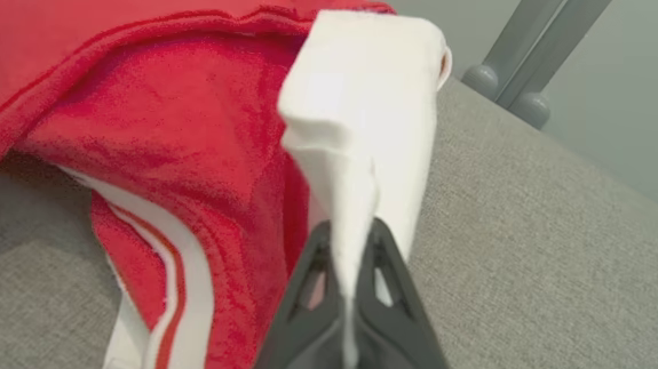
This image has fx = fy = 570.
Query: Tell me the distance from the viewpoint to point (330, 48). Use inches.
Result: about 5.8 in
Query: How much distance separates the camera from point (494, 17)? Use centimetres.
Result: about 59.2 cm
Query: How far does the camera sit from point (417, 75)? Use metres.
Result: about 0.153 m
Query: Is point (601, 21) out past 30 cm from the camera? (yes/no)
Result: yes
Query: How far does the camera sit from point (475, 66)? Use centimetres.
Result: about 63.0 cm
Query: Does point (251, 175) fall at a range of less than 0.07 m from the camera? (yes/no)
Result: no
